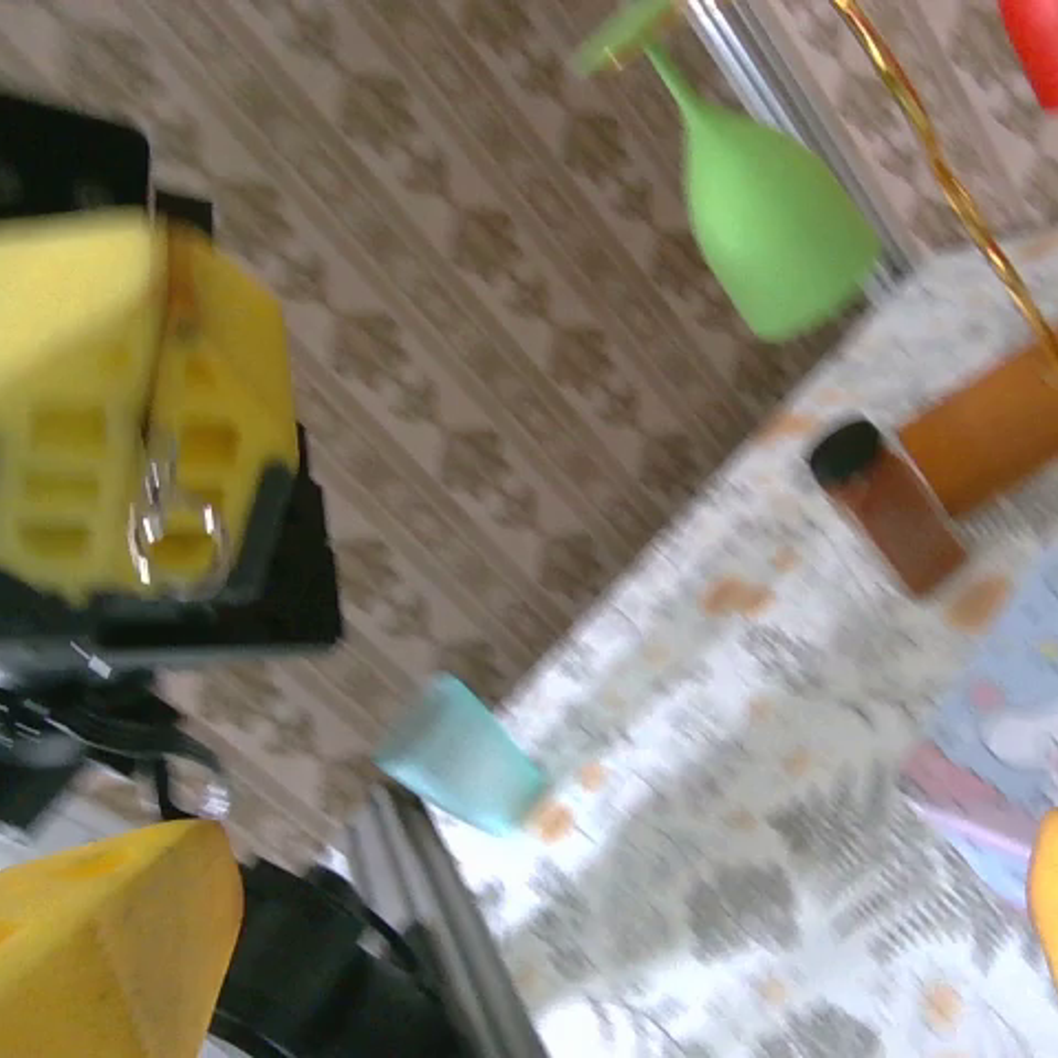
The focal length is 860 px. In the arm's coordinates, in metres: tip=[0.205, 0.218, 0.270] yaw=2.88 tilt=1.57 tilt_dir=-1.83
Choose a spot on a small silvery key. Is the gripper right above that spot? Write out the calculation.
Small silvery key: pixel (150, 514)
Spot straight below the gripper: below the image
Offset right in the image ≈ -0.053 m
Offset up in the image ≈ 0.059 m
Image right, in the arm's axes = (cos(yaw), sin(yaw)) = (cos(2.88), sin(2.88)) = (-0.966, 0.259)
Image up, in the arm's axes = (-sin(yaw), cos(yaw)) = (-0.259, -0.966)
Move = offset right · image right + offset up · image up = -0.053 · (-0.966, 0.259) + 0.059 · (-0.259, -0.966) = (0.036, -0.071) m
Target = tip + move = (0.205, 0.218) + (0.036, -0.071) = (0.241, 0.147) m
Distance to move = √(0.036² + (-0.071)²) = 0.080 m
Lined up (within 0.02 m)? 0.080 ≥ 0.02, so no
